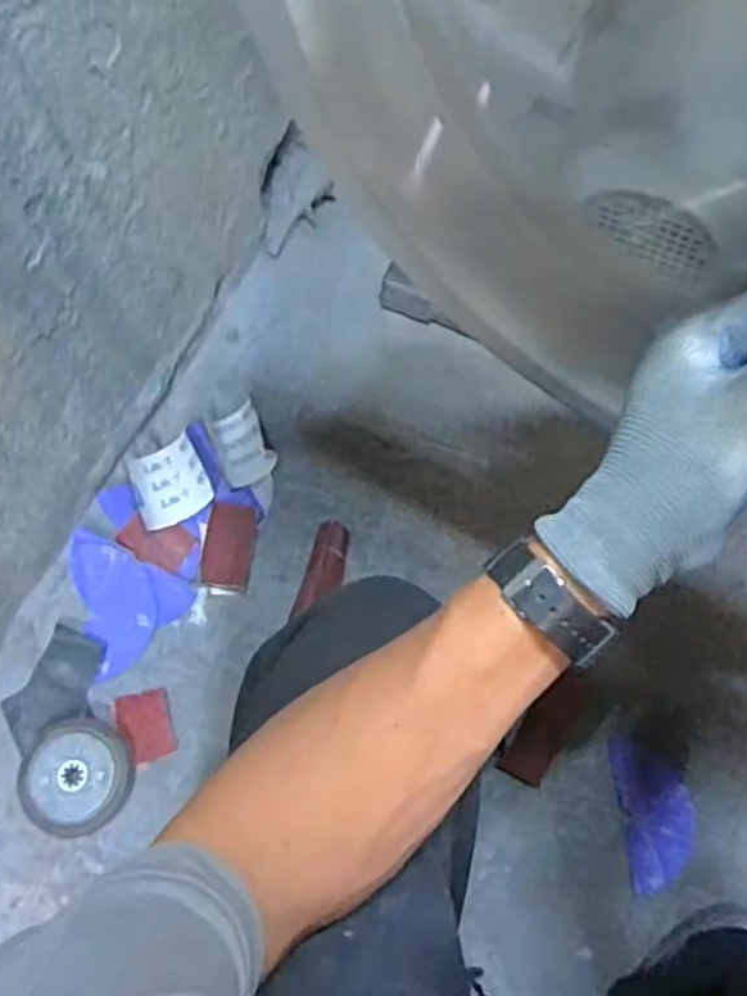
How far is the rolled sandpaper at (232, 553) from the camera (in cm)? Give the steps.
Edges: (237, 503), (221, 591)
Physical span ~ 10.0 cm
Span in pixels = sqrt((237 - 221)**2 + (591 - 503)**2) = 89 px
Focal length ~ 810 px
Depth = focal length * physical span / span in pixels = 810 * 10.0 / 89 = 91.0 cm
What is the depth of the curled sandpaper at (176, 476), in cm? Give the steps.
Edges: (152, 452), (186, 520)
Physical span ~ 8.6 cm
Span in pixels = sqrt((186 - 152)**2 + (520 - 452)**2) = 76 px
Depth = focal length * physical span / span in pixels = 810 * 8.6 / 76 = 91.7 cm
